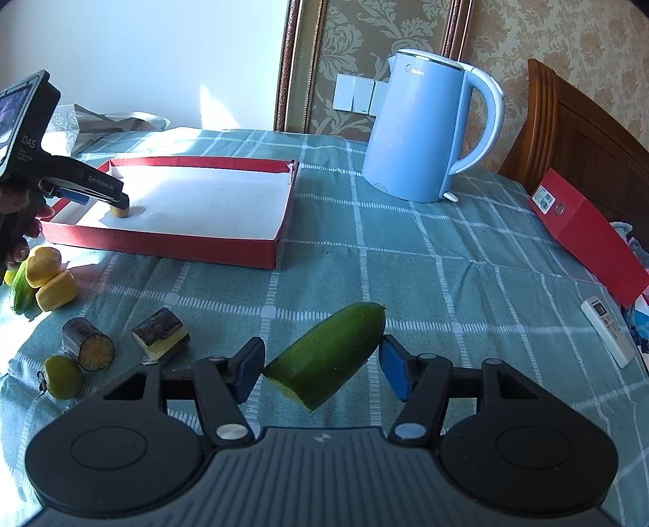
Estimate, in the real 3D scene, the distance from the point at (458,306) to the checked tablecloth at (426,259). 6.9 cm
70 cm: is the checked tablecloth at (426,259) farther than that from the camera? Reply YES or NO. NO
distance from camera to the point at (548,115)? 55.1 cm
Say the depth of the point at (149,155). 46.7 cm
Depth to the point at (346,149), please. 56.1 cm
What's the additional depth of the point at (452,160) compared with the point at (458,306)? 12.0 cm
